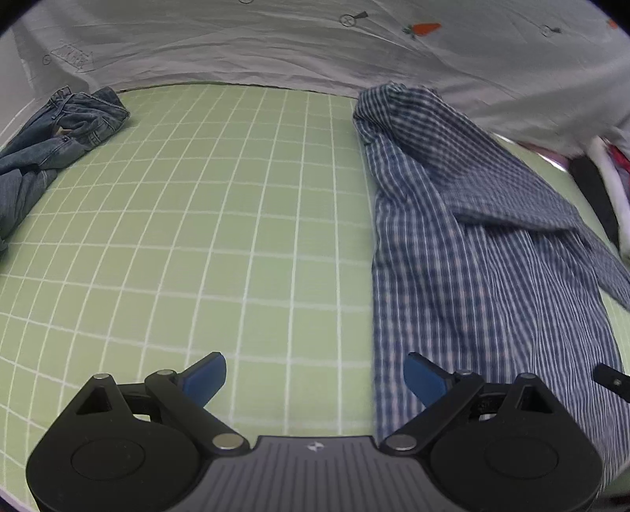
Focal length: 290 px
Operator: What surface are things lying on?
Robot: A pale green surface with a white grid
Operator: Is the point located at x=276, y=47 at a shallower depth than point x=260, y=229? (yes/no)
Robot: no
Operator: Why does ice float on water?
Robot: Ice floats because it is less dense than liquid water.
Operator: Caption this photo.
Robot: A gripper hovers over a checked garment and some denim on a green gridded surface.
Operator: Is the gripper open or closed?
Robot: The gripper is open, with its two fingers well apart.
